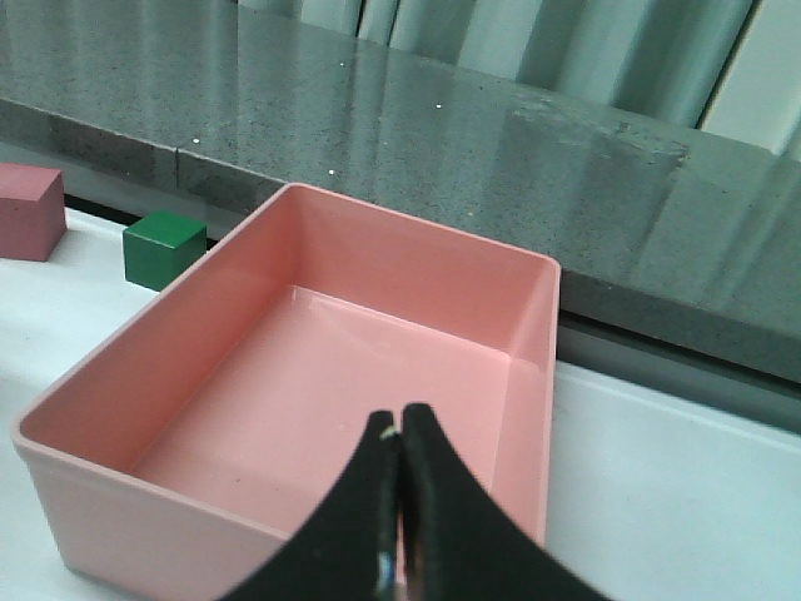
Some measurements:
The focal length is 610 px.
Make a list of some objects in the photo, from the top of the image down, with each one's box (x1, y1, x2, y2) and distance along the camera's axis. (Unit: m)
1. pink block: [0, 163, 66, 262]; 0.500 m
2. pink plastic bin: [14, 184, 559, 601]; 0.386 m
3. green block: [123, 212, 207, 290]; 0.505 m

